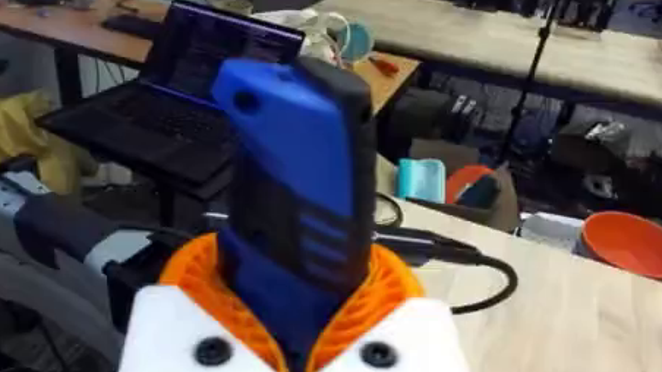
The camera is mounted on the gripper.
The estimated depth of the spot at (x=489, y=82) from the camera is 1.97 meters.
Measured in 3D, the distance from the spot at (x=126, y=98) to the spot at (x=489, y=82) is 1.39 meters.
From the viewpoint of this photo, the spot at (x=126, y=98) is 0.96 meters away.
The spot at (x=589, y=81) and the spot at (x=519, y=95) are 1.38 meters apart.
